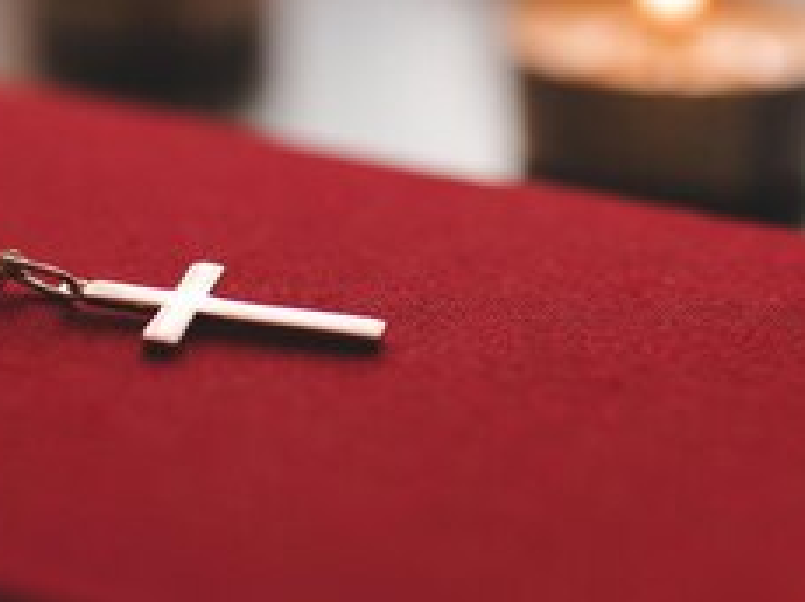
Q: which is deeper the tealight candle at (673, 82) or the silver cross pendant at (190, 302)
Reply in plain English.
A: Looking at the tealight candle at (673, 82) and the silver cross pendant at (190, 302), the one further back is the tealight candle.
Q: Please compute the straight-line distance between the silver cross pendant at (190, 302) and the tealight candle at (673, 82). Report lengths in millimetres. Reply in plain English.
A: The real-world distance between the silver cross pendant at (190, 302) and the tealight candle at (673, 82) is approximately 113 mm.
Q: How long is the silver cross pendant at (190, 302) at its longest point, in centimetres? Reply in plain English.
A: The span of the silver cross pendant at (190, 302) along its longest direction is 3.4 cm.
